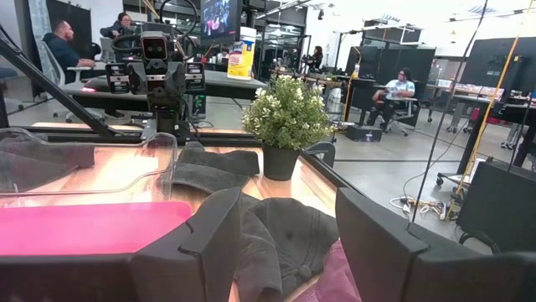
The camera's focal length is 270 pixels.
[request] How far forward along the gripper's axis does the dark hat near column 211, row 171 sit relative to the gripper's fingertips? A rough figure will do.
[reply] Around 38 centimetres forward.
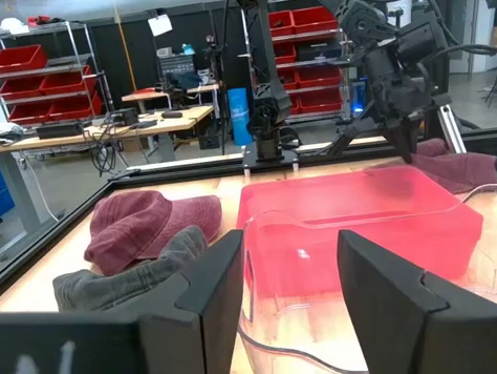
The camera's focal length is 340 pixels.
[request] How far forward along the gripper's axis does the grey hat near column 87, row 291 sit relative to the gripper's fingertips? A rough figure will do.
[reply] Around 19 centimetres forward.
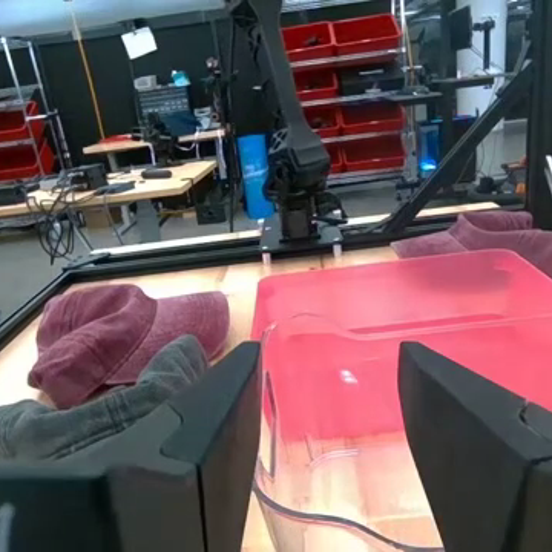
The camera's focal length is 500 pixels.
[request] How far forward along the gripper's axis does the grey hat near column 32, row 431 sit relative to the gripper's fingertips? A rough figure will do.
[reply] Around 19 centimetres forward.
